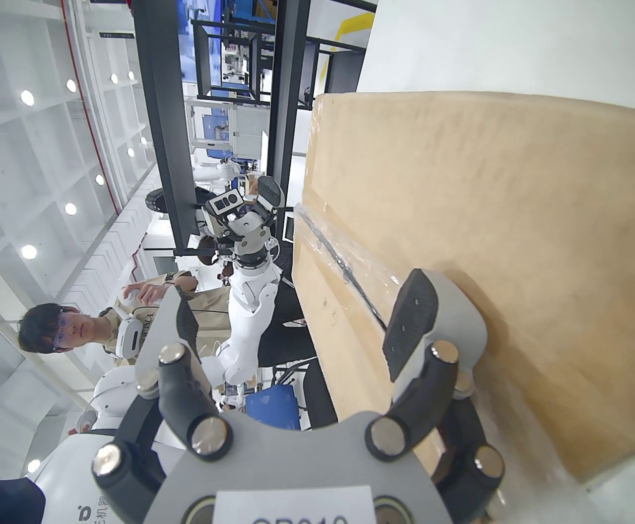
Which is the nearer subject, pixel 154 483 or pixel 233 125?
pixel 154 483

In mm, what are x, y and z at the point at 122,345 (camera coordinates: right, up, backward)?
(-647, -285, -839)

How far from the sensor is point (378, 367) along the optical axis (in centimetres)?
15.8

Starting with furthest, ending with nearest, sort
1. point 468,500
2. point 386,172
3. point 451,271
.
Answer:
point 386,172 → point 451,271 → point 468,500

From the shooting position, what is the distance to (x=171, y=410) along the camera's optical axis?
2.53 inches

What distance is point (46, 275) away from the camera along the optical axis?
3.393 m

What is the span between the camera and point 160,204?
4.878 ft

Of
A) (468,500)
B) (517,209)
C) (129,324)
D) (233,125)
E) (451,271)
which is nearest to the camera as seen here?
(468,500)

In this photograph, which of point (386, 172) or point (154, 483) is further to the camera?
point (386, 172)

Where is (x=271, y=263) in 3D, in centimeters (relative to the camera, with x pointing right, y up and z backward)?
(-7.4, -0.3, -50.0)

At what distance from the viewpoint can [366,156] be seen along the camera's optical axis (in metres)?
0.156

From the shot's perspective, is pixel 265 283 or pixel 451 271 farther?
pixel 265 283

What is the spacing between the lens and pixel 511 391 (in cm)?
7.8

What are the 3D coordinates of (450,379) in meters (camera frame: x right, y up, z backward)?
(0.041, -0.033, -0.067)

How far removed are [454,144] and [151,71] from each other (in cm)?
67.8

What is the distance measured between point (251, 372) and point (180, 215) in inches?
19.52

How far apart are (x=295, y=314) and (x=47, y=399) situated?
4164 millimetres

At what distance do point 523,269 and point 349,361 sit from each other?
150mm

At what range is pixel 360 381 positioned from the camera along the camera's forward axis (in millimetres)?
179

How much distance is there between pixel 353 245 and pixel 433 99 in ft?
0.339

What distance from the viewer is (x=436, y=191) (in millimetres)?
105

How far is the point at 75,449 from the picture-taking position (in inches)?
15.29

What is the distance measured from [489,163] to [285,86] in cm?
75.6
